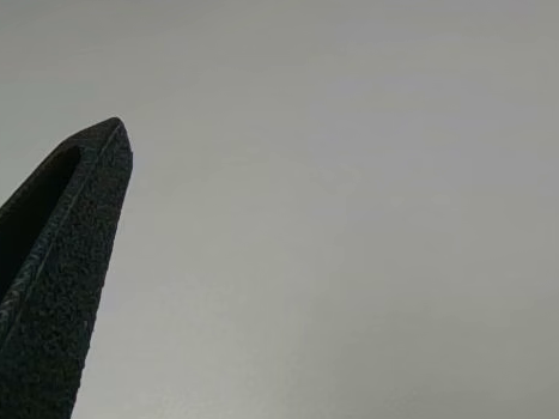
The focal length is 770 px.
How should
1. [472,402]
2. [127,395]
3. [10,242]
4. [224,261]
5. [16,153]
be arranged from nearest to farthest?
[10,242], [472,402], [127,395], [224,261], [16,153]

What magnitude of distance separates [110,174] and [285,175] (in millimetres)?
204

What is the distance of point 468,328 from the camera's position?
251 millimetres

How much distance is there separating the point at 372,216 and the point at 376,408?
0.269 feet

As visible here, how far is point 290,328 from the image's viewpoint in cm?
26.4

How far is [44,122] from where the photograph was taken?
1.217ft

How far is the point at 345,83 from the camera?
0.359 m

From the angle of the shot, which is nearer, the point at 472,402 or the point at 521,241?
the point at 472,402

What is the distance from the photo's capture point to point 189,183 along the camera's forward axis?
0.325 m

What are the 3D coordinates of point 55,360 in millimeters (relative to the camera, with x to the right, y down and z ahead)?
(-26, 18, 97)

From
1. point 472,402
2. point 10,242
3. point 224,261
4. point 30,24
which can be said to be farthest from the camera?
point 30,24

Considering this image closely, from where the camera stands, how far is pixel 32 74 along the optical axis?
1.320ft

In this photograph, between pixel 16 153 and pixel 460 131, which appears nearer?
pixel 460 131

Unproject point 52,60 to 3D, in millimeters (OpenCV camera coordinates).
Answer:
(-115, -77, 409)

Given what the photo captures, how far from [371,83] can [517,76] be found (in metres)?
0.068

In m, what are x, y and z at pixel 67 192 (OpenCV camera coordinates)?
(-0.027, -0.002, 0.105)

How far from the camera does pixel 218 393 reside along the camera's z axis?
0.251 meters

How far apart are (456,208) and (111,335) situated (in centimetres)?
13.2

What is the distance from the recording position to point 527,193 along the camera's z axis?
0.950 ft

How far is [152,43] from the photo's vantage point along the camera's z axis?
1.338 ft

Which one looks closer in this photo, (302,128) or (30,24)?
(302,128)

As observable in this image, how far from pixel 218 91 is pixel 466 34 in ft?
0.411
